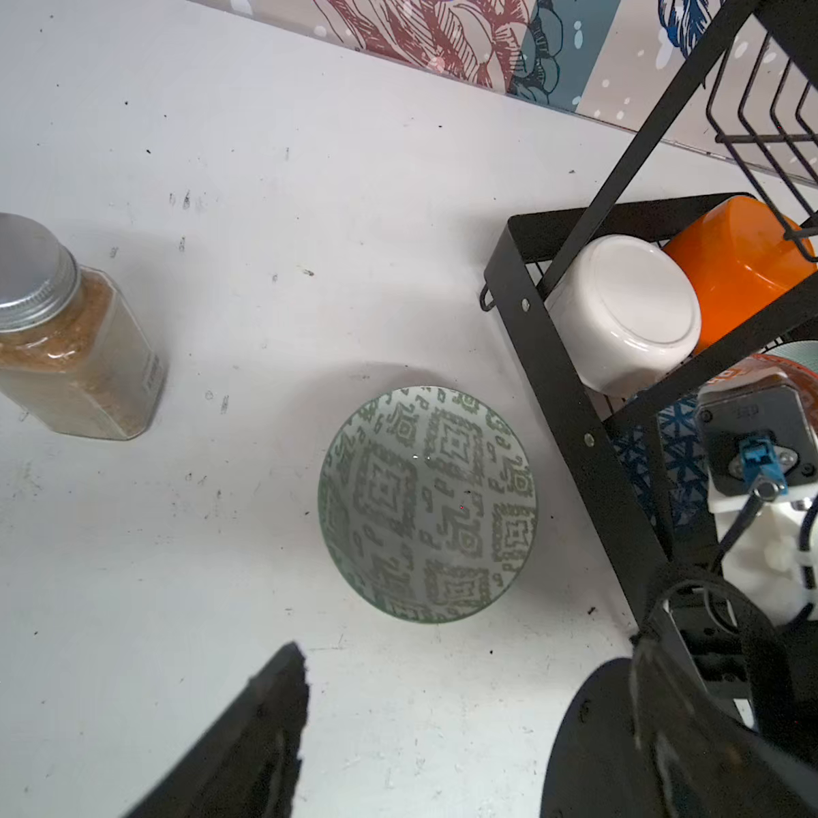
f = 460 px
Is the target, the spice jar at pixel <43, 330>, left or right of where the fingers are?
left
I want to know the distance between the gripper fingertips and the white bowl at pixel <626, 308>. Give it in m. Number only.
0.266
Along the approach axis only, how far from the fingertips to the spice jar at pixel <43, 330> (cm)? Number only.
11.4
